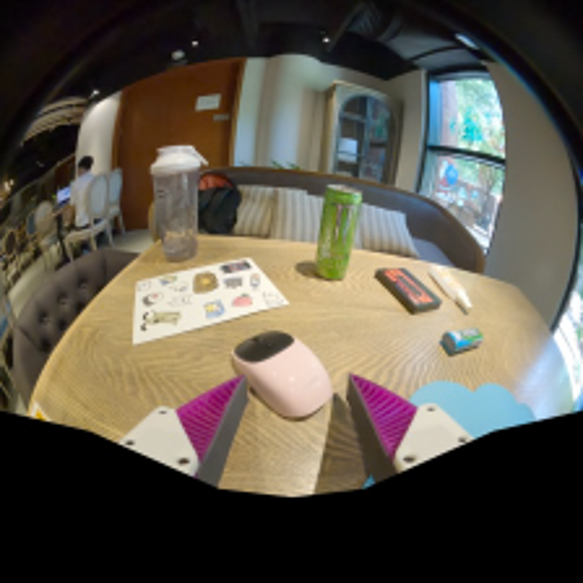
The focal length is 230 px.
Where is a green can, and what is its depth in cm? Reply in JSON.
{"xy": [342, 214], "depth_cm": 31.9}
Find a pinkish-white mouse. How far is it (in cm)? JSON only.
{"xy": [284, 373], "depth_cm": 18.6}
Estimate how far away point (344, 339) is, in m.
0.268
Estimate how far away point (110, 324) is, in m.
0.239
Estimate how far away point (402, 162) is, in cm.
203.5
